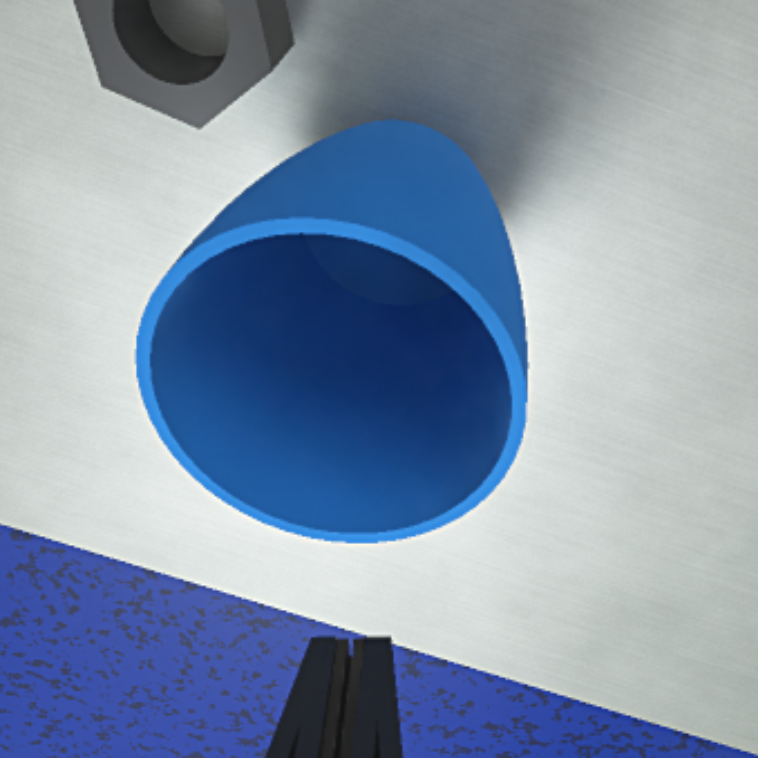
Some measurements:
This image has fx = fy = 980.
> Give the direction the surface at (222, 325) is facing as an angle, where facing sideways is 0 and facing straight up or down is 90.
7°.
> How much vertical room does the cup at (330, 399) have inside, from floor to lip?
7.3 cm.
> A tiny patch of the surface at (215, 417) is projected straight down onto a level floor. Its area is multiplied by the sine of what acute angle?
4°.
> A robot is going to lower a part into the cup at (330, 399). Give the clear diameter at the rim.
6.6 cm.
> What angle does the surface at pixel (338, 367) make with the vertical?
11°.
